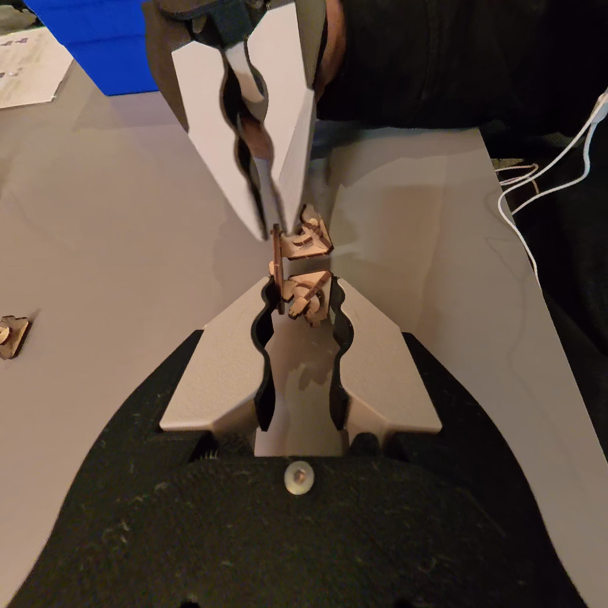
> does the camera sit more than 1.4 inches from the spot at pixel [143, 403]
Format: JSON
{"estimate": true}
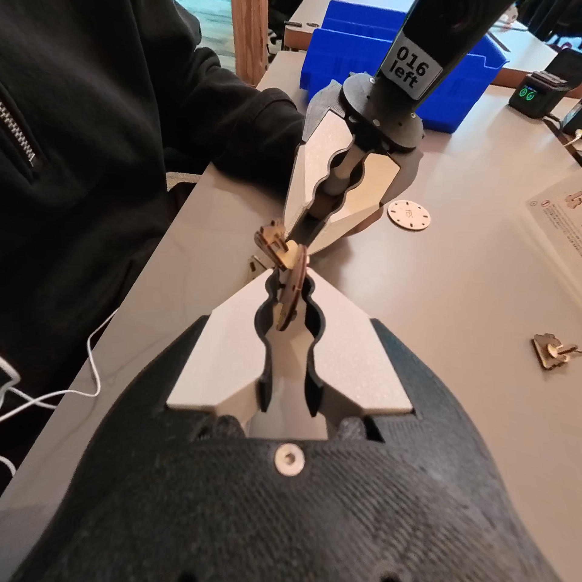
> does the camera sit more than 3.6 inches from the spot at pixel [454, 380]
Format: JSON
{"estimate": true}
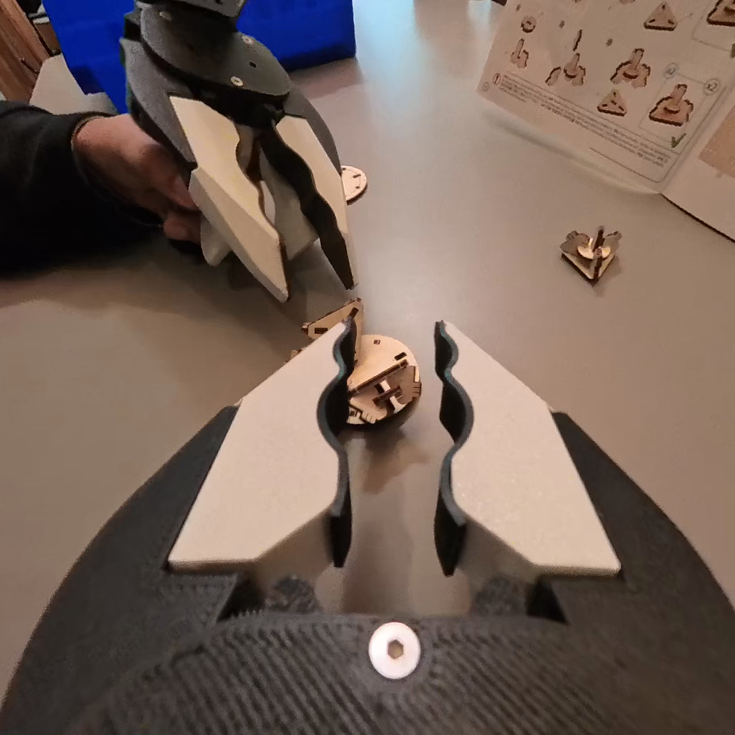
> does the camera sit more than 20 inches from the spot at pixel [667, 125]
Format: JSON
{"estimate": false}
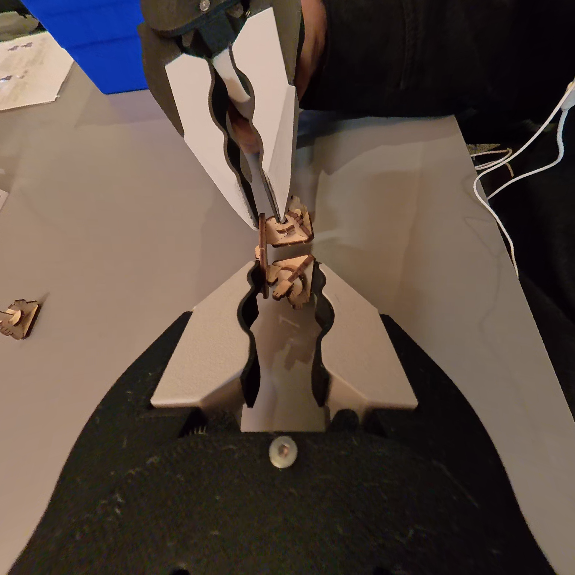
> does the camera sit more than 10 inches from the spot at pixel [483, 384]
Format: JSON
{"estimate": false}
